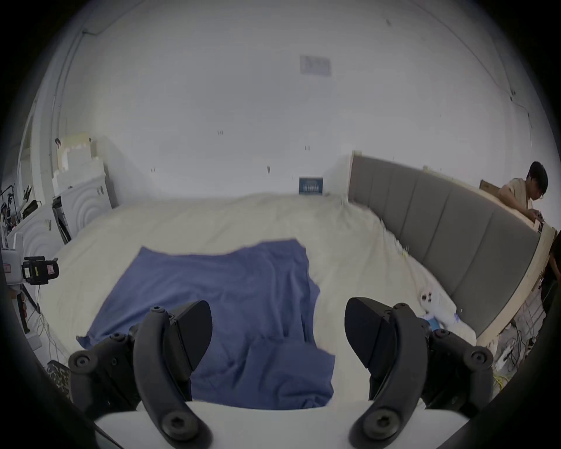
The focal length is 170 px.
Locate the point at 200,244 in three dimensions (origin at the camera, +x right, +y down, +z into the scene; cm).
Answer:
(-31.0, 7.5, 58.4)

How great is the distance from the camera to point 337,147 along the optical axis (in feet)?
3.544

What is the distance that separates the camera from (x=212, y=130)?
98.8 cm

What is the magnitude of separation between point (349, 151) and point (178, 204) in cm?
129.2

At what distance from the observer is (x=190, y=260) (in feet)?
1.596

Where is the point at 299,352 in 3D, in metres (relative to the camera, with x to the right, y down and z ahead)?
(0.036, 0.243, 0.254)

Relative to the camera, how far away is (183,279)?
42.2 cm

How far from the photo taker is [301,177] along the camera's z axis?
1.176 metres

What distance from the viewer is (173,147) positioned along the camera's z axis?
1.010m

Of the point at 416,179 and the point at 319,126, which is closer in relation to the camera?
the point at 416,179

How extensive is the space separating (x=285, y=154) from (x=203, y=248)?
85.2 cm

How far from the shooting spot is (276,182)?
3.896 ft

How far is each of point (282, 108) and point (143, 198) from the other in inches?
54.73

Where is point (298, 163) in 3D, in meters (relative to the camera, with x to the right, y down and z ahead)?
(0.125, -0.440, 1.130)

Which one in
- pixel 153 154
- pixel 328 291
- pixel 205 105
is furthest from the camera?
pixel 153 154

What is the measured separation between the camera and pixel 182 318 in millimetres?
67

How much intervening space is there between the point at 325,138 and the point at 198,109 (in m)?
0.945

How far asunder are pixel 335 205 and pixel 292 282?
2.077 feet

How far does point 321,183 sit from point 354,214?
49.6 cm

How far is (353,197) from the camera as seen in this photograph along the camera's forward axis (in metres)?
1.019

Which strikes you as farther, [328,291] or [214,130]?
[214,130]

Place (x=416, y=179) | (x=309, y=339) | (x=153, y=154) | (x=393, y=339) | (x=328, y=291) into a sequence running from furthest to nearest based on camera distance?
(x=153, y=154), (x=416, y=179), (x=328, y=291), (x=309, y=339), (x=393, y=339)

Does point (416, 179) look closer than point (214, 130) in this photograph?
Yes
